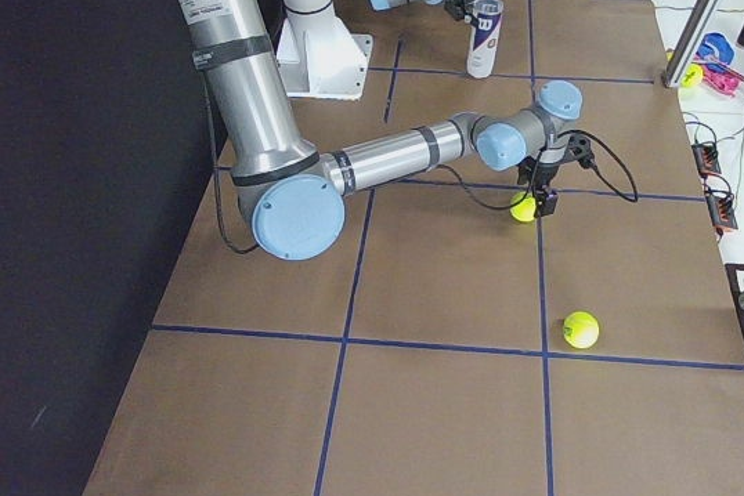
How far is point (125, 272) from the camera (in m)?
1.093
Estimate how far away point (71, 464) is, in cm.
98.0
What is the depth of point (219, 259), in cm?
112.6
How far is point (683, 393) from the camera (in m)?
0.965
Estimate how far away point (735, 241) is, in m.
1.274
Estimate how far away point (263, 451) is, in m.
0.910
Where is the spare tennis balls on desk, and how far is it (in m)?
(694, 75), 1.546 m
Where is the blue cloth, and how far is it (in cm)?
(715, 50), 167.8 cm
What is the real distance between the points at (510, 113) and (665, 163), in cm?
41.4
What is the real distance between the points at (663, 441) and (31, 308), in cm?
109.6
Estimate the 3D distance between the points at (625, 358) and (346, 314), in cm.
56.6
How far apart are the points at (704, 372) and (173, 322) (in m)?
1.062
